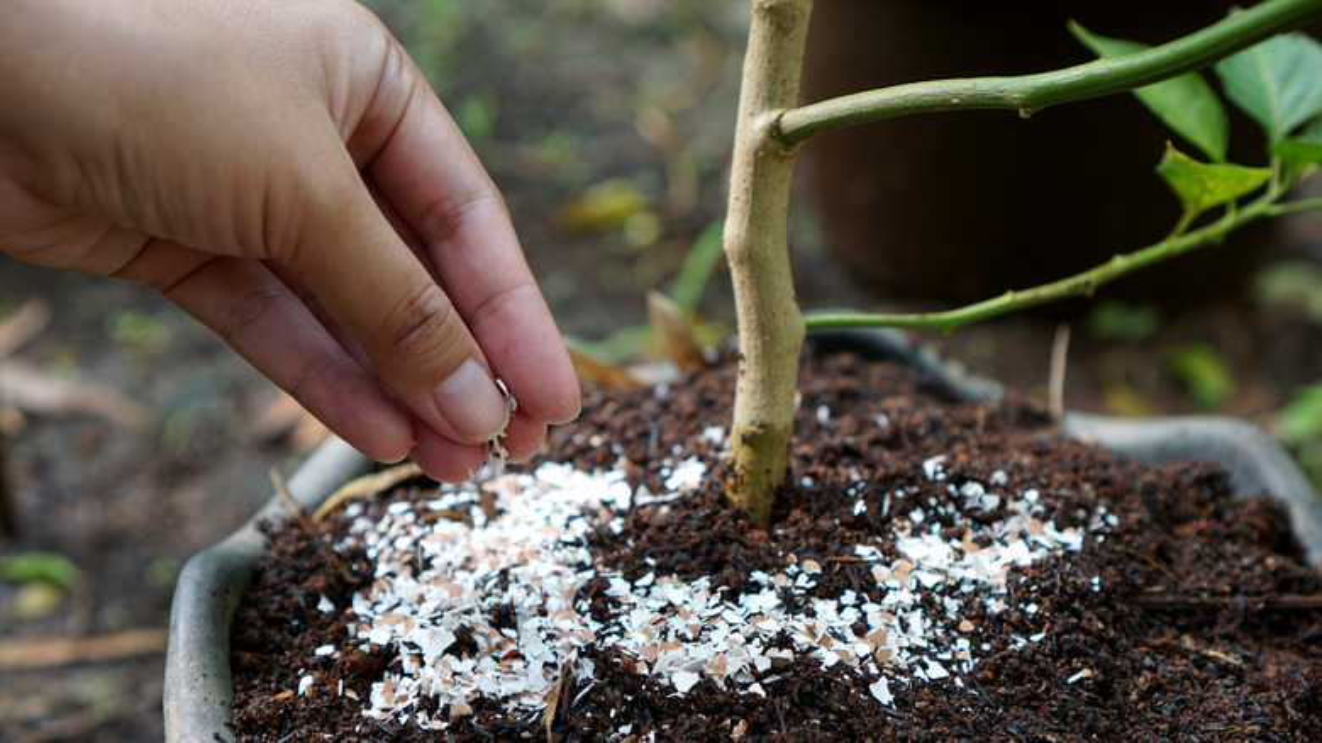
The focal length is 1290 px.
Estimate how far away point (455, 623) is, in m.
0.263
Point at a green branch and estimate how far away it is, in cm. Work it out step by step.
Pixel: (1065, 284)
Edges: (810, 329), (1314, 202)
Apparent size = sqrt((1314 - 810)^2 + (329 - 202)^2) = 520 px
Actual size ≈ 10.8 cm
Depth = focal length * actual size / apparent size = 1290 * 10.8 / 520 = 26.8 cm
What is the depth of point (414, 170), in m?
0.270
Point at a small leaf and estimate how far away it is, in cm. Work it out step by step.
Pixel: (1173, 99)
Edges: (1072, 22), (1226, 139)
Apparent size = sqrt((1226 - 1072)^2 + (139 - 22)^2) = 193 px
Actual size ≈ 4.2 cm
Depth = focal length * actual size / apparent size = 1290 * 4.2 / 193 = 28.1 cm
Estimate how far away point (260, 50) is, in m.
0.217
